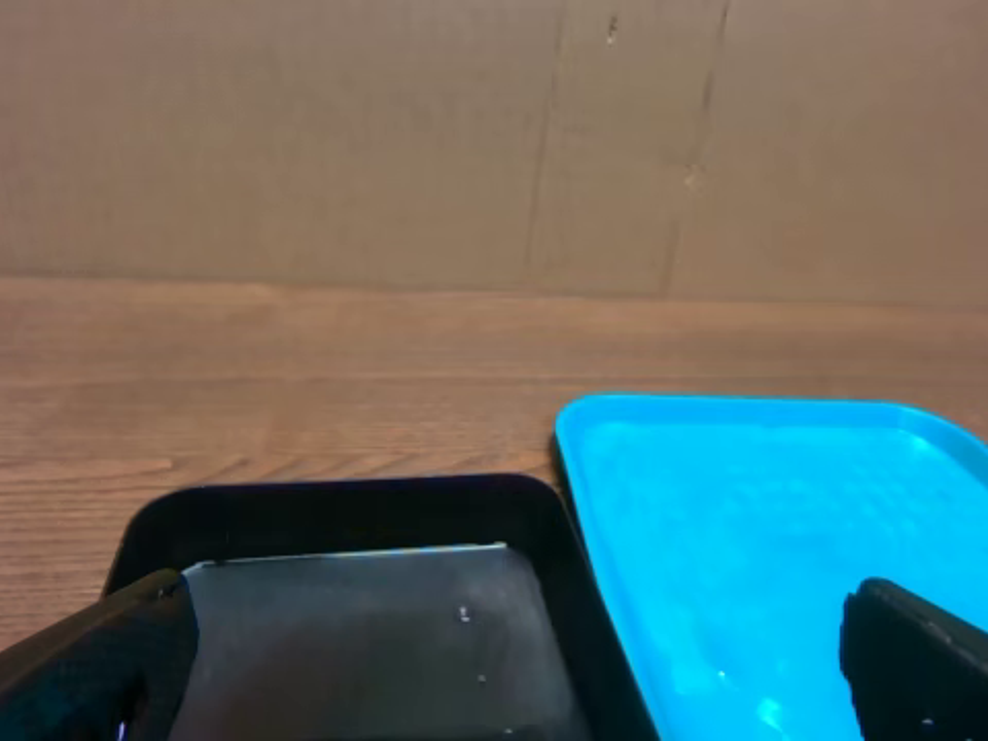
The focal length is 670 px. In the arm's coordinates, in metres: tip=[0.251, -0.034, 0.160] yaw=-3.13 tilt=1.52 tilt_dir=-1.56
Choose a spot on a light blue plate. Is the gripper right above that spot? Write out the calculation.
Light blue plate: pixel (758, 501)
Spot straight below the gripper: below the image
Error right in the image: about 0.164 m
Error up in the image: about 0.245 m
Image right, in the arm's axes = (cos(yaw), sin(yaw)) = (cos(-3.13), sin(-3.13)) = (-1.000, -0.012)
Image up, in the arm's axes = (-sin(yaw), cos(yaw)) = (0.012, -1.000)
Move = error right * image right + error up * image up = 0.164 * (-1.000, -0.012) + 0.245 * (0.012, -1.000) = (-0.161, -0.247) m
Target = tip + move = (0.251, -0.034) + (-0.161, -0.247) = (0.090, -0.281) m
Length of the move = sqrt((-0.161)^2 + (-0.247)^2) = 0.295 m
Lined up (within 0.02 m)? 0.295 >= 0.02, so no
